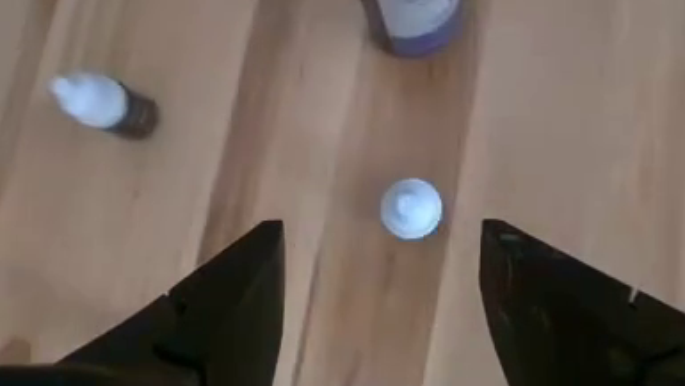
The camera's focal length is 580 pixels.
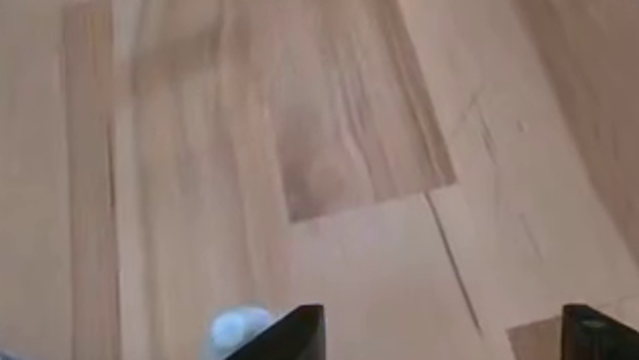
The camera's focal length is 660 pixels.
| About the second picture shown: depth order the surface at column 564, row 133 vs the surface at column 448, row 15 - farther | The surface at column 448, row 15 |
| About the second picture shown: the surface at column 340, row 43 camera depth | 20 cm |
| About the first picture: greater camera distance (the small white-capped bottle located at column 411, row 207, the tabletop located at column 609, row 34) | The tabletop |
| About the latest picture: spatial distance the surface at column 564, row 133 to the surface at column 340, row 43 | 7 cm |
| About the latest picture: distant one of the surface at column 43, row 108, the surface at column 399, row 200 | The surface at column 43, row 108 |
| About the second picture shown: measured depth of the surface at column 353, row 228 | 16 cm |
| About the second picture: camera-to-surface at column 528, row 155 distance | 17 cm |
